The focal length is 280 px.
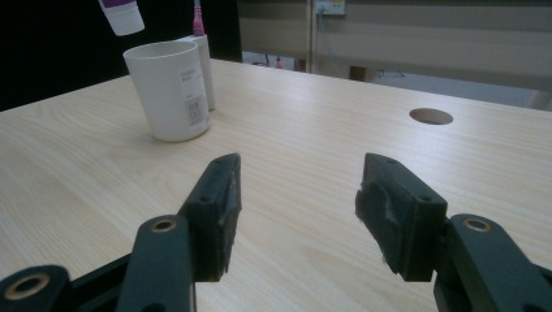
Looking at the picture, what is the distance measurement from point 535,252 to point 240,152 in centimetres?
24.5

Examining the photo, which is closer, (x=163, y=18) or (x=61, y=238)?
(x=61, y=238)

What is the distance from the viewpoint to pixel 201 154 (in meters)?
0.302

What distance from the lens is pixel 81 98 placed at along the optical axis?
472mm

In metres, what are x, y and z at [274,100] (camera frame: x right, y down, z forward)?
(-0.002, -0.081, 0.417)

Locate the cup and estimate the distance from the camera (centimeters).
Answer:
(167, 83), 28.2 centimeters

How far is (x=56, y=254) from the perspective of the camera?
0.652ft

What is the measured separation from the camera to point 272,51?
184.4cm

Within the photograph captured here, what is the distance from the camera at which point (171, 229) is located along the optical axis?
0.215 ft

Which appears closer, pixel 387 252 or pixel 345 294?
pixel 387 252

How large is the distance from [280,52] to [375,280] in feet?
5.915

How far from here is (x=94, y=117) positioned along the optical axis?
400 millimetres

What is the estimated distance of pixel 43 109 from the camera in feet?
1.426

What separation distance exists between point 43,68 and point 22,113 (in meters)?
0.568

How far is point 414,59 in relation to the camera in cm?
142.3

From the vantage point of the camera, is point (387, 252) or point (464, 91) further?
point (464, 91)

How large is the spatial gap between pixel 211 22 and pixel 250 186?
1.274 m

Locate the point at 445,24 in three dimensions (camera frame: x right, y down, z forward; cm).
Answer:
(76.8, -59.7, 126.8)
